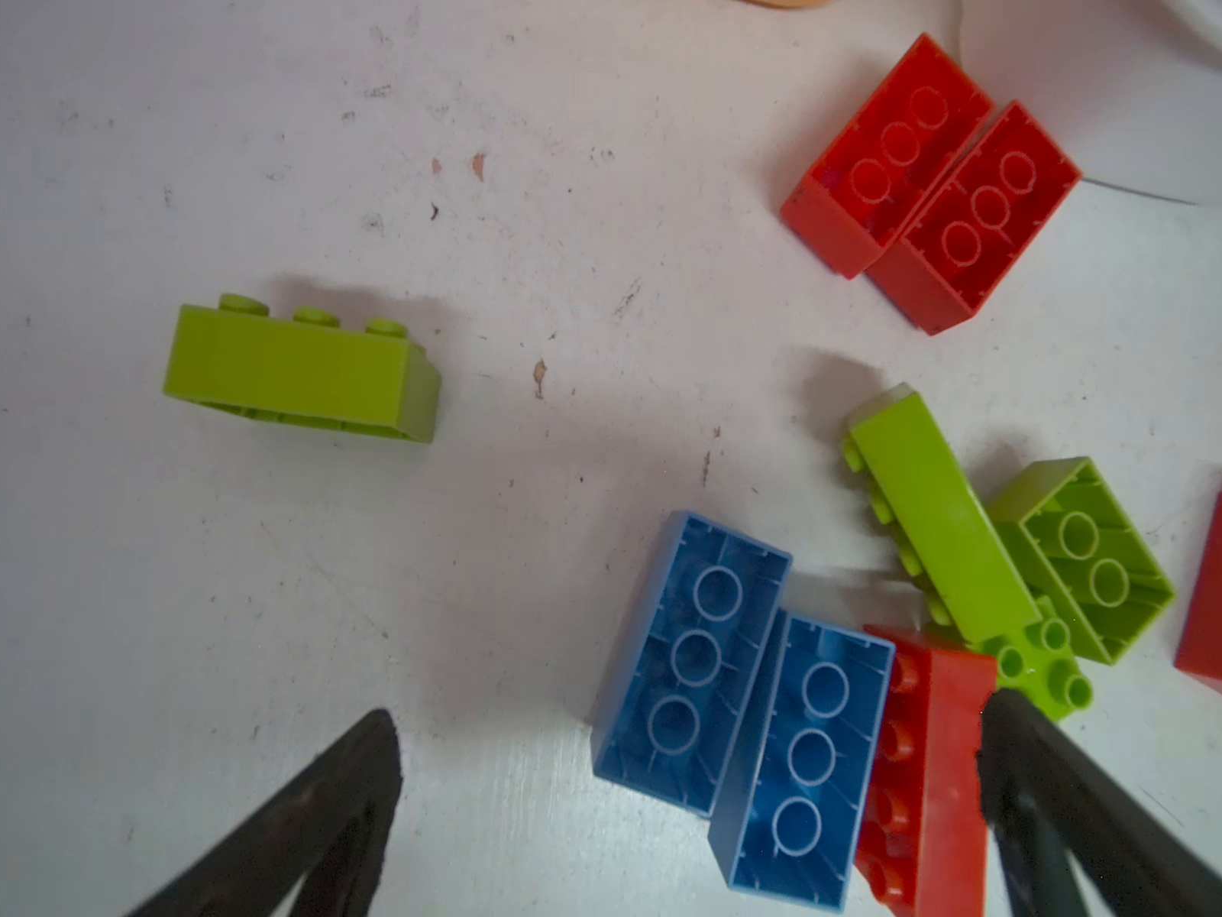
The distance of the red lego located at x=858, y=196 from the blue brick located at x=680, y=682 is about 13.9 centimeters.
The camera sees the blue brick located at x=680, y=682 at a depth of 13.5 centimeters.
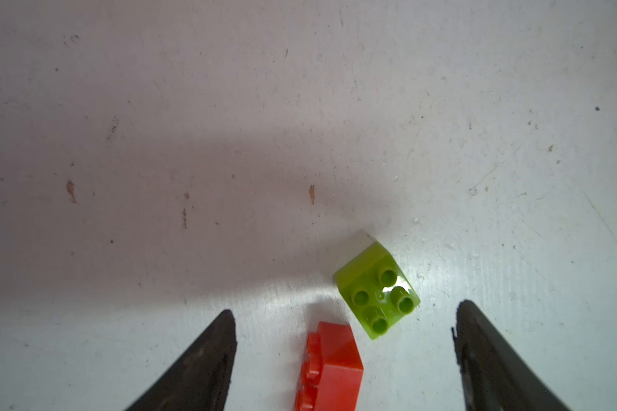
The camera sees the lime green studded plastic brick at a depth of 12.4 centimeters.
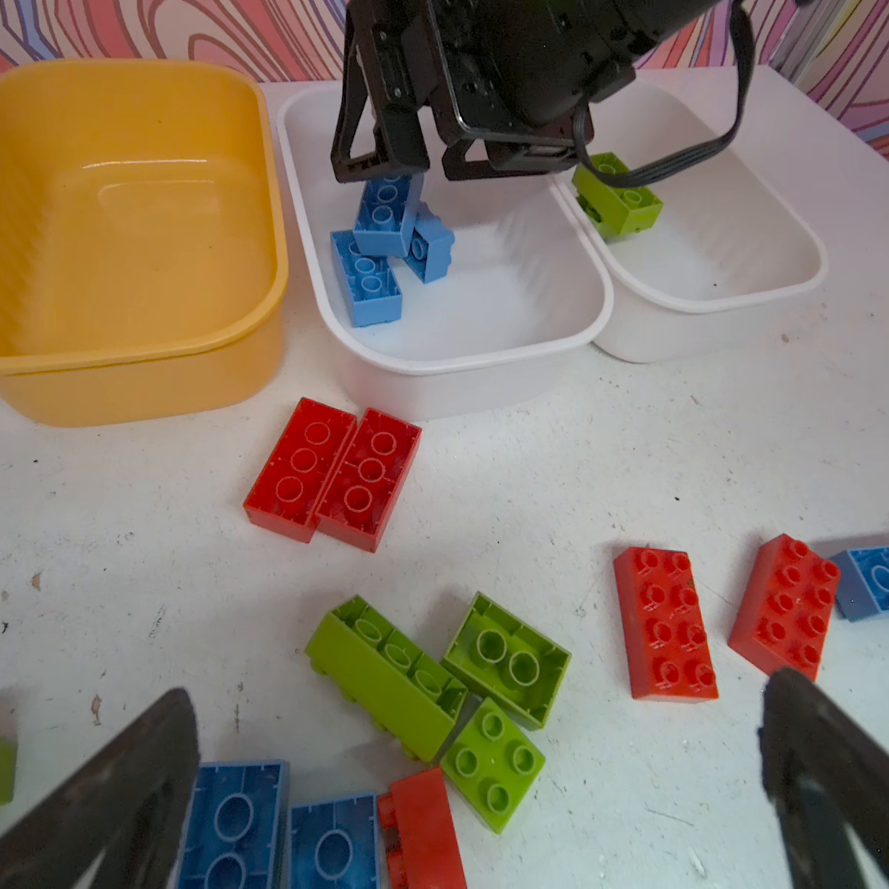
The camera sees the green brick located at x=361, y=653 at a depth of 19.8 centimeters.
